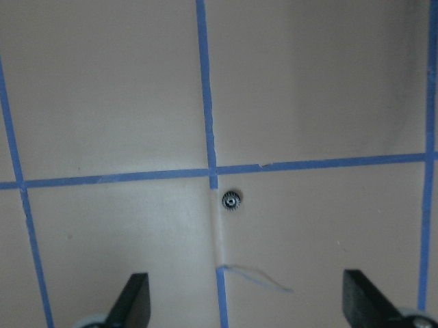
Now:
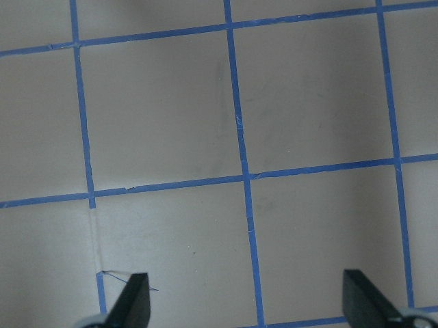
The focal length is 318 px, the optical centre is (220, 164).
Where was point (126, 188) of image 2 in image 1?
[261, 165]
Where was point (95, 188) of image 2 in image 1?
[218, 164]
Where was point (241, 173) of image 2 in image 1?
[423, 150]
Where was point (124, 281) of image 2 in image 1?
[253, 280]
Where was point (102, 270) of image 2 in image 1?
[223, 264]
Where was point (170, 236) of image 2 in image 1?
[314, 228]
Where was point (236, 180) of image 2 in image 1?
[415, 160]
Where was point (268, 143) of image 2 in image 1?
out of view
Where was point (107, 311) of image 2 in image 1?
[228, 310]
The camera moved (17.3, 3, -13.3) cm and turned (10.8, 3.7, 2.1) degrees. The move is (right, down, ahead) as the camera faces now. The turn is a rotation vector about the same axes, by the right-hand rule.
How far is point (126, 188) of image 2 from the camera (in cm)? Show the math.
Match in image 1: (261, 165)
Lens distortion: small
Without the rotation = (261, 165) rotated by (-10.8, -3.7, -2.1) degrees = (242, 224)
Shift in x = 242 - 126 = 116 px
Pixels from centre = 242 - 220 = 22 px
Depth = (focal length * move right - pixels from centre * move ahead) / shift = (318 * 17.3 - 22 * (-13.3)) / 116 = (5501.4 - (-292.6)) / 116 = 5794 / 116 = 49.9 cm
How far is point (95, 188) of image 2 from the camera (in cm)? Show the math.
Match in image 1: (218, 164)
Lens distortion: small
Without the rotation = (218, 164) rotated by (-10.8, -3.7, -2.1) degrees = (198, 225)
Shift in x = 198 - 95 = 103 px
Pixels from centre = 198 - 220 = -22 px
Depth = (focal length * move right - pixels from centre * move ahead) / shift = (318 * 17.3 - (-22) * (-13.3)) / 103 = (5501.4 - 292.6) / 103 = 5208.8 / 103 = 50.6 cm
